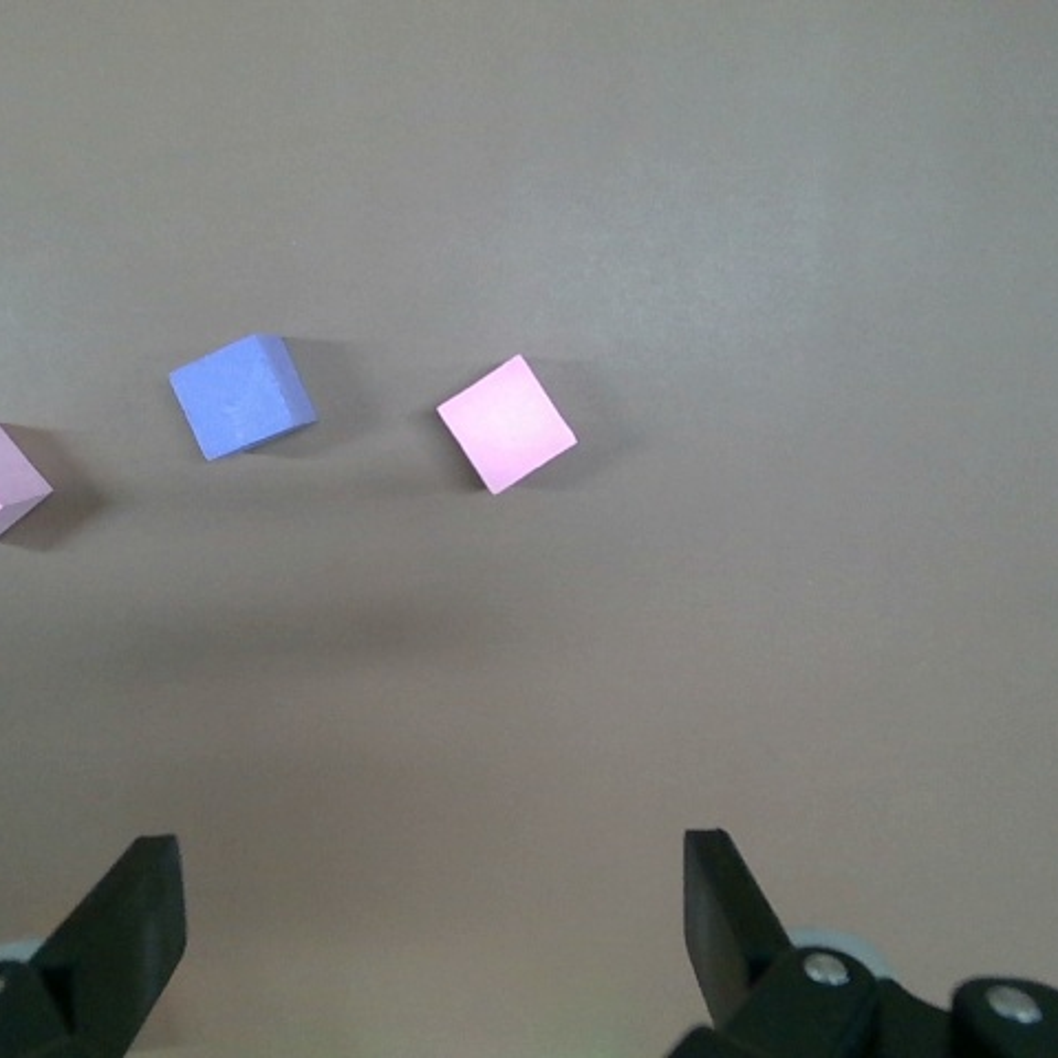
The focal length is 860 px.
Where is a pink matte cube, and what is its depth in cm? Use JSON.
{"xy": [503, 419], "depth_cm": 50.4}
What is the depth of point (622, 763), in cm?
60.7
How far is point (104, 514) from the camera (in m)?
0.58
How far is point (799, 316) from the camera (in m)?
0.55
